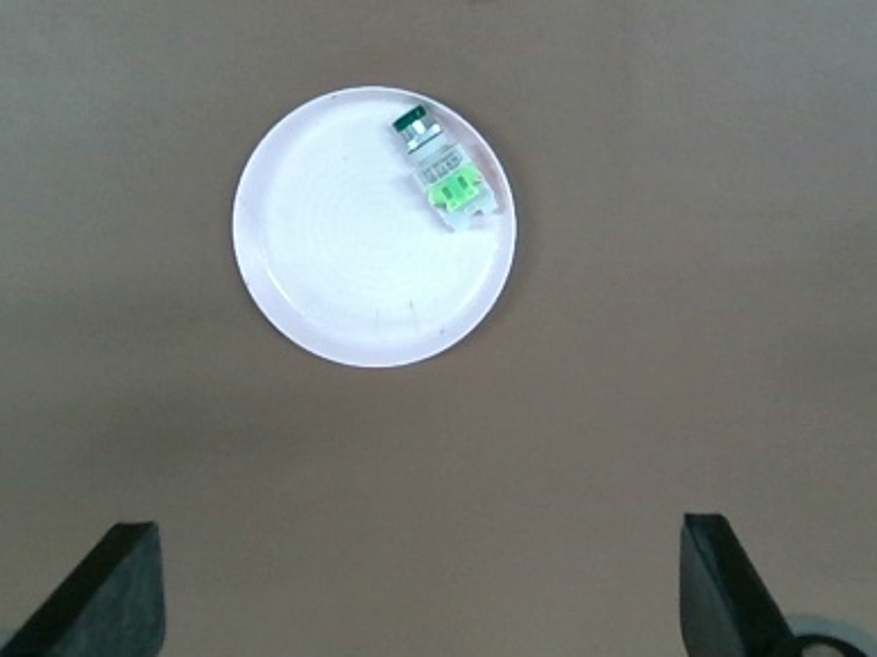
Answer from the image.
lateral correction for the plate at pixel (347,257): left
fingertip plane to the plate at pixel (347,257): 43 centimetres
